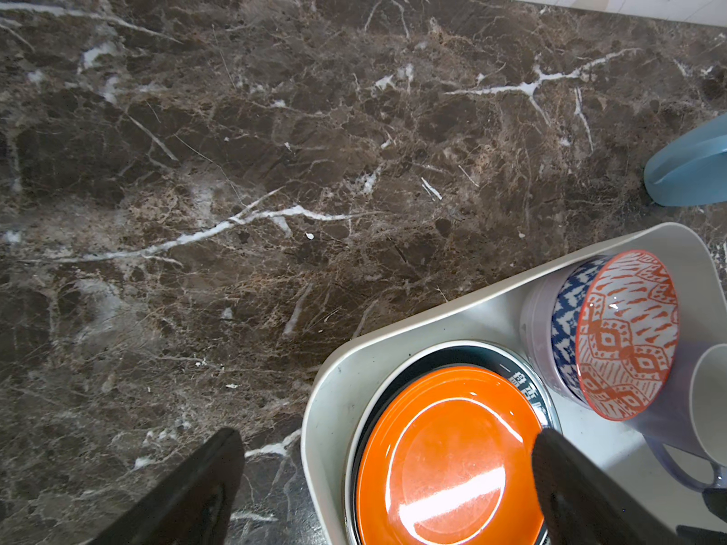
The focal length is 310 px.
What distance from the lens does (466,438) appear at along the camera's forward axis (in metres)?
0.224

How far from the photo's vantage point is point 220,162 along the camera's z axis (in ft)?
0.814

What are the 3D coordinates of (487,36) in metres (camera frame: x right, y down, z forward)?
(0.130, -0.231, 0.309)

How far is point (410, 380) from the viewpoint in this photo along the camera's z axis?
22.0 centimetres

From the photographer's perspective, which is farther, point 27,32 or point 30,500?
point 27,32

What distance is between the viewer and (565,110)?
321mm

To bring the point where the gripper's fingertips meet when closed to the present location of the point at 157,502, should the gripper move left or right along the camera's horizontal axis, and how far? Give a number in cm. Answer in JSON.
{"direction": "left", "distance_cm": 5.0}

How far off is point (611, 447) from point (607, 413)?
14.0 cm

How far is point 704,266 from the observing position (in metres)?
0.245

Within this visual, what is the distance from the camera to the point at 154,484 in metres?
0.222

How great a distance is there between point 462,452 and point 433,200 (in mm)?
197

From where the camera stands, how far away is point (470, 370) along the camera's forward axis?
0.219 m

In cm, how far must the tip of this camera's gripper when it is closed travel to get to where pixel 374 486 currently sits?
13.6

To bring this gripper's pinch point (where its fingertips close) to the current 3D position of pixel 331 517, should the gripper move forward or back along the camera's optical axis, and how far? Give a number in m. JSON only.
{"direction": "forward", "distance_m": 0.096}

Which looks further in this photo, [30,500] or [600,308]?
[600,308]

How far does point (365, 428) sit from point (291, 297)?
0.352 ft

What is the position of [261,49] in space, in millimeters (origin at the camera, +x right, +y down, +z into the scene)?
(-83, -174, 262)

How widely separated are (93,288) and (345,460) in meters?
0.214

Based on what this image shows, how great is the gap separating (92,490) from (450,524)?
0.796ft

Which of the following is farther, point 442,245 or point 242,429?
point 442,245

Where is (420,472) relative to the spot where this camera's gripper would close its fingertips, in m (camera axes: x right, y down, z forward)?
(0.034, 0.082, 0.121)

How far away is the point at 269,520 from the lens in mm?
233

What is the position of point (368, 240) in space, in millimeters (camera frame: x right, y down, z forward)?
(5, -26, 265)

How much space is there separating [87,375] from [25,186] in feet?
0.412

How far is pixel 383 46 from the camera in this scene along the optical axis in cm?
28.4
